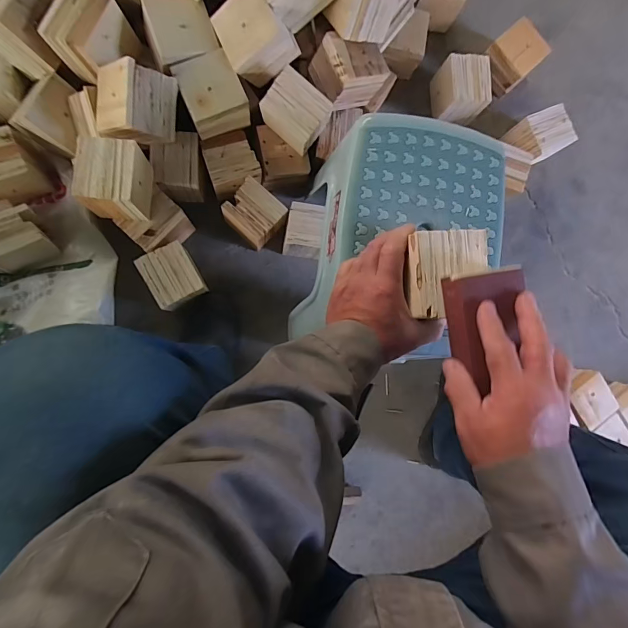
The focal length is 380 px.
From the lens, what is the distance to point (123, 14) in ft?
2.008

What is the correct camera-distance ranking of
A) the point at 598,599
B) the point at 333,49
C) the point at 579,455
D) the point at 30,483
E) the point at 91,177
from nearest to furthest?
the point at 30,483 < the point at 598,599 < the point at 579,455 < the point at 91,177 < the point at 333,49

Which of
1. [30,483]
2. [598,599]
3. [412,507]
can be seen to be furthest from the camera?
[412,507]

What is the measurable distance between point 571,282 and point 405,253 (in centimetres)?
69.0

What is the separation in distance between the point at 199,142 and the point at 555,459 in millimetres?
687

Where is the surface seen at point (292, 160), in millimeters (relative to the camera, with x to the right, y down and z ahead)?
(-39, -285, 712)

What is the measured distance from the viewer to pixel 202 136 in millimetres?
661

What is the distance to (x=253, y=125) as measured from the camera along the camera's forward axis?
69.5 centimetres

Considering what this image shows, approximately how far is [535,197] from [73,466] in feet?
3.270

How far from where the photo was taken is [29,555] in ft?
0.668

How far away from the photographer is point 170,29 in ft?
1.992

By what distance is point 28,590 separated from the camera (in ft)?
0.581

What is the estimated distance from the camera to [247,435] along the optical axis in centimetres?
26.9

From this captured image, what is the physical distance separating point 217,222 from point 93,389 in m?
0.573

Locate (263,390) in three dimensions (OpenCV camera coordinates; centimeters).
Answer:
(-4.1, 6.3, 31.7)

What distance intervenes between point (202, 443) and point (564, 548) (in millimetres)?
264

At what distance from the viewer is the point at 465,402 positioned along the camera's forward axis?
0.343 metres

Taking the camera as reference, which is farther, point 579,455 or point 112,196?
point 112,196

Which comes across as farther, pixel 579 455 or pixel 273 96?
pixel 273 96

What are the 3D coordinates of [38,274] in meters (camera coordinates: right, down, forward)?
(-0.494, -0.070, 0.689)

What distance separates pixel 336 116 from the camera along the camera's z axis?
70.5 cm

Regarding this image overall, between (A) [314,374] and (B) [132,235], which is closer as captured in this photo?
(A) [314,374]

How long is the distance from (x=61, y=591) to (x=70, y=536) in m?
0.035
